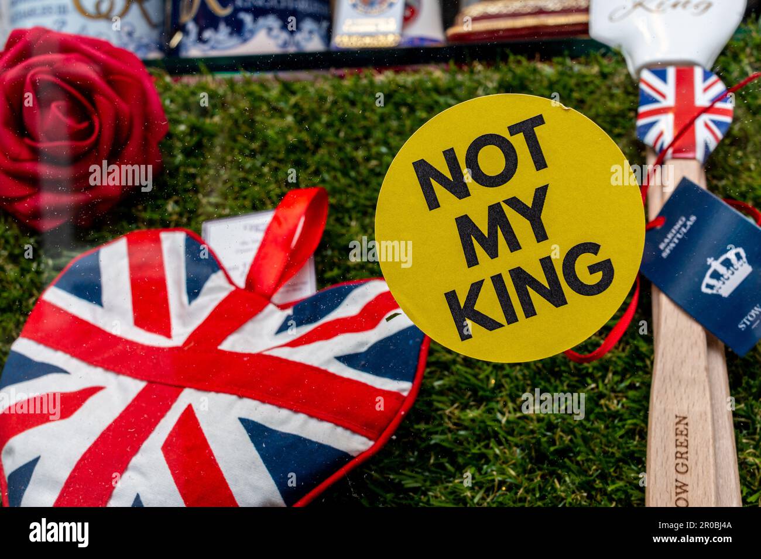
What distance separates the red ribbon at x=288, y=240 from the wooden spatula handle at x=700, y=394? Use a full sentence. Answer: The real-world distance between the red ribbon at x=288, y=240 and the wooden spatula handle at x=700, y=394 is approximately 14.8 centimeters.
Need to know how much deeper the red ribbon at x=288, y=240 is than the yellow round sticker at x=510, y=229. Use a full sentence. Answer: How much farther the red ribbon at x=288, y=240 is than the yellow round sticker at x=510, y=229 from the camera: 4.5 centimeters.
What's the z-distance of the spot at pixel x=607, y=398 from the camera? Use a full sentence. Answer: The distance between the lens and the spot at pixel x=607, y=398 is 33.0 centimeters.
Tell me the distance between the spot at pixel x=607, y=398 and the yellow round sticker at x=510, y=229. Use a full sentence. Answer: The distance separating the spot at pixel x=607, y=398 and the yellow round sticker at x=510, y=229 is roughly 7.9 centimeters.
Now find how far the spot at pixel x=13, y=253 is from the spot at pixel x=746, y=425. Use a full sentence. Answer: The estimated distance from the spot at pixel x=13, y=253 to the spot at pixel x=746, y=425 is 27.1 centimeters.
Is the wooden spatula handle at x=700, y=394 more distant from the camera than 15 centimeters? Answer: yes
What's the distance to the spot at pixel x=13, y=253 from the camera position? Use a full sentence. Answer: The z-distance from the camera to the spot at pixel x=13, y=253 is 35.8 centimeters.
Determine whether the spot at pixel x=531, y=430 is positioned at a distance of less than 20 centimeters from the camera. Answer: no
